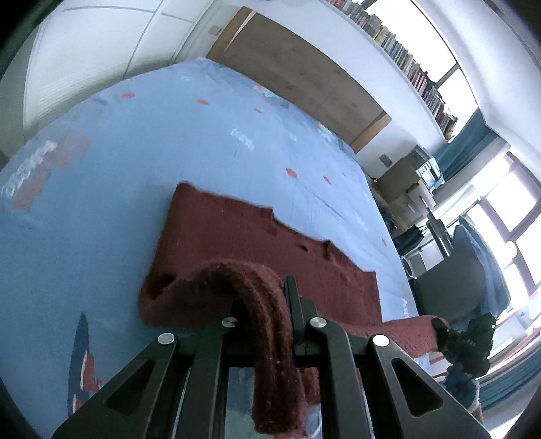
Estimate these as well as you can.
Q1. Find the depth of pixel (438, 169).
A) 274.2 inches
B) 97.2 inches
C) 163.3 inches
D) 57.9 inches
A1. D) 57.9 inches

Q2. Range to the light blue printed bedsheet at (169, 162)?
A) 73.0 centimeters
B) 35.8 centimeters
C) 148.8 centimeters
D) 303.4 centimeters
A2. B) 35.8 centimeters

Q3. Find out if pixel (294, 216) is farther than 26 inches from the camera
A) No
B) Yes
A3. A) No

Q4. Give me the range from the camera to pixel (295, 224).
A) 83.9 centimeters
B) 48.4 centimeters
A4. B) 48.4 centimeters

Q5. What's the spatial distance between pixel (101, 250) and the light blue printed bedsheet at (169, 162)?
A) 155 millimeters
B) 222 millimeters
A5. B) 222 millimeters

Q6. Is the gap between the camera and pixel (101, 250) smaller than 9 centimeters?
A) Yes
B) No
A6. B) No

